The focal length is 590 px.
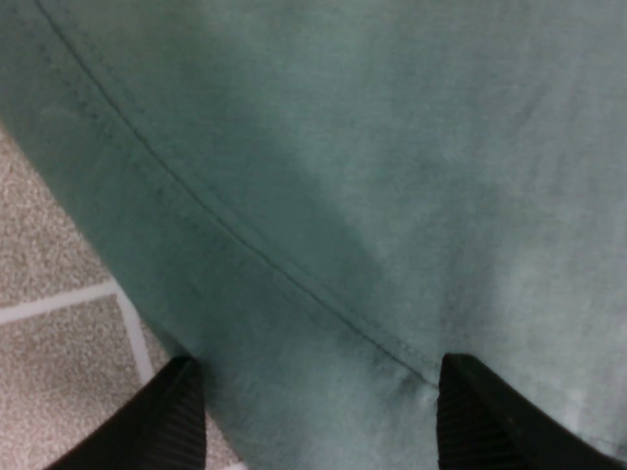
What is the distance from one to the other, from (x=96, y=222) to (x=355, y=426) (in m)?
0.075

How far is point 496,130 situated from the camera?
0.136m

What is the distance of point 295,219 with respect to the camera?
0.125 meters

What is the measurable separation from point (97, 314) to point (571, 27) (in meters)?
0.121

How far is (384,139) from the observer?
127 millimetres

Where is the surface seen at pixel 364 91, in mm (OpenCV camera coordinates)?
(11, -30, 123)

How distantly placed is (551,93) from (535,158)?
15 millimetres

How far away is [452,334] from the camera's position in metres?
0.144

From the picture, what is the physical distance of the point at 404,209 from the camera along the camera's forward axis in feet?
0.432

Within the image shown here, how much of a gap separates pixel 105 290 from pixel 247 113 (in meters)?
0.045

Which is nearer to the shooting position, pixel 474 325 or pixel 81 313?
pixel 81 313

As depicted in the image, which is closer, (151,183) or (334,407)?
(151,183)

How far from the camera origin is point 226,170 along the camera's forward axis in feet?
0.387

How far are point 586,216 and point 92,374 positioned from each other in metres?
0.121

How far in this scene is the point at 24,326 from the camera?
0.114m

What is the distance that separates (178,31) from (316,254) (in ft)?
0.172

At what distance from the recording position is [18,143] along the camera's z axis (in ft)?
0.349

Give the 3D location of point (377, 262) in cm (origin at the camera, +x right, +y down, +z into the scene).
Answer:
(1.4, 0.6, 13.3)

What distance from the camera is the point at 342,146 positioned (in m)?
0.124

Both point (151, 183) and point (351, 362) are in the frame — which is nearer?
point (151, 183)

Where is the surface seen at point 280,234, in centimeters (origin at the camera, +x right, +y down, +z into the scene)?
(-0.7, 0.0, 12.5)
